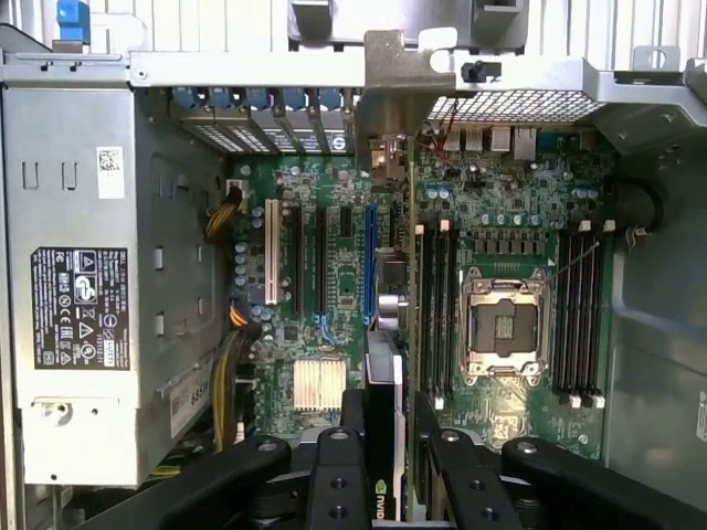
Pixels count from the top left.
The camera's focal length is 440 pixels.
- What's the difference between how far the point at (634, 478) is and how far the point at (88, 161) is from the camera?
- Estimated 11.7 cm.
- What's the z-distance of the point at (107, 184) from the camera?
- Its depth is about 22.1 cm.
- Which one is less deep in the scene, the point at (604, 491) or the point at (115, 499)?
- The point at (604, 491) is nearer.
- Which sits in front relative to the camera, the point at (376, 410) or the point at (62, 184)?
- The point at (376, 410), by the look of it.
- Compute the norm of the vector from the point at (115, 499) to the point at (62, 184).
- 22.0 cm or so.
